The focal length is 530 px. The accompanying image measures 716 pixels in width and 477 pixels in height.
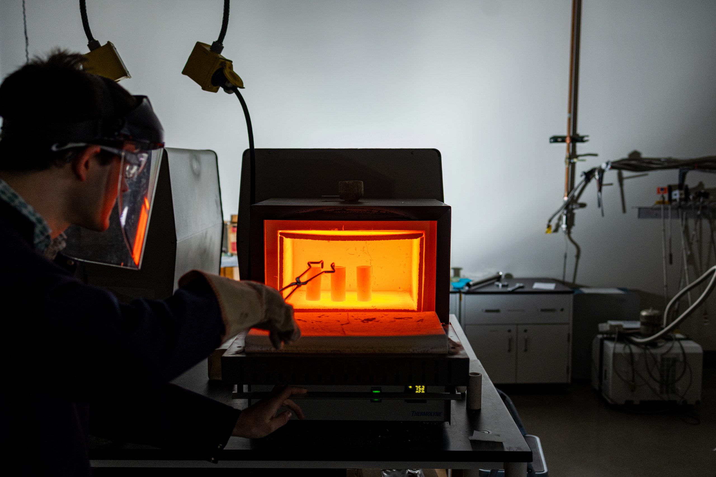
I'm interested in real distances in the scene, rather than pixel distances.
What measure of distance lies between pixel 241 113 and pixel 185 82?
1.36ft

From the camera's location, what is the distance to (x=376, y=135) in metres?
3.50

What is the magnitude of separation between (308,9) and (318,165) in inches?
89.8

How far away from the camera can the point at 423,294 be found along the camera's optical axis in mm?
1286

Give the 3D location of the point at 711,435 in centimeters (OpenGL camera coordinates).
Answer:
(184, -103, -274)

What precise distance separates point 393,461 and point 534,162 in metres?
2.88

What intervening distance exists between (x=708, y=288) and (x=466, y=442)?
1.73m

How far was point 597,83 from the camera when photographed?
11.3ft

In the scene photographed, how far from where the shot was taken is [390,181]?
1.54 m

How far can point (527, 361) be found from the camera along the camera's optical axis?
3.23m

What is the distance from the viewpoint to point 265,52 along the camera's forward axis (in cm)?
344

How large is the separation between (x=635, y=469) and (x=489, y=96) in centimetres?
230

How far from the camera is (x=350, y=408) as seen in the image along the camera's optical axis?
3.61 feet

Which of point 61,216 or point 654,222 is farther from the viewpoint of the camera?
point 654,222

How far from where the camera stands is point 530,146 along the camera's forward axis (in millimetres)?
3520

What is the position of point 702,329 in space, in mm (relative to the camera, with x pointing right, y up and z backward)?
(2354, -622, -3586)

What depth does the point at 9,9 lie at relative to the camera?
3439mm

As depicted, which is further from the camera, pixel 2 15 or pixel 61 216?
pixel 2 15

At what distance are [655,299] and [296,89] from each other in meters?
2.84

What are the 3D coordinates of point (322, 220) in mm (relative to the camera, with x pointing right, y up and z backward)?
(-82, 42, -1212)
